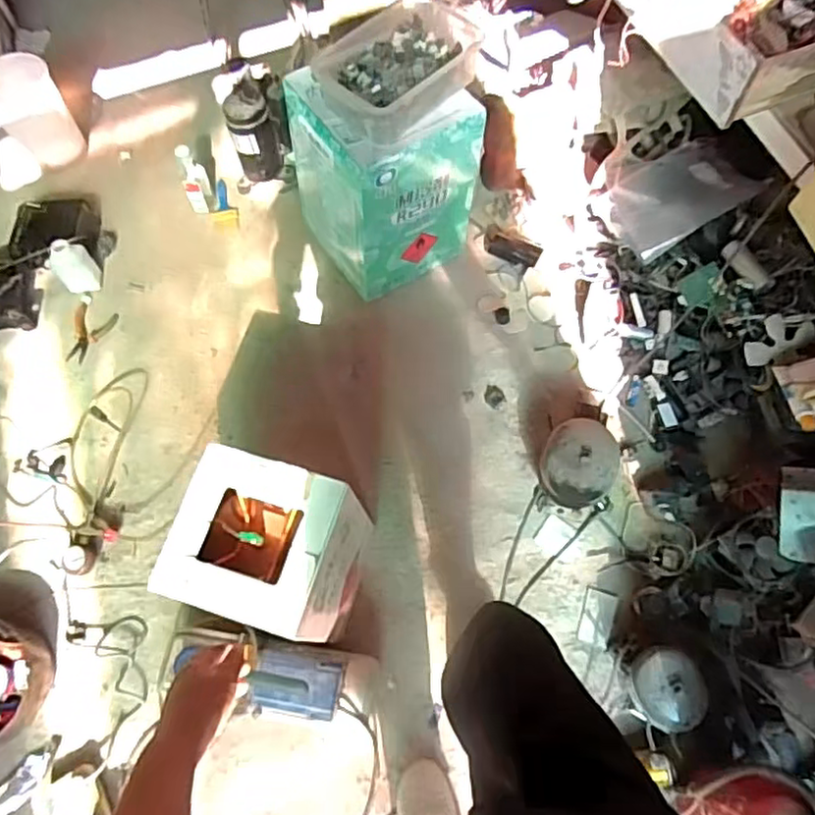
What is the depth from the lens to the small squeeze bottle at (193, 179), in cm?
171.1
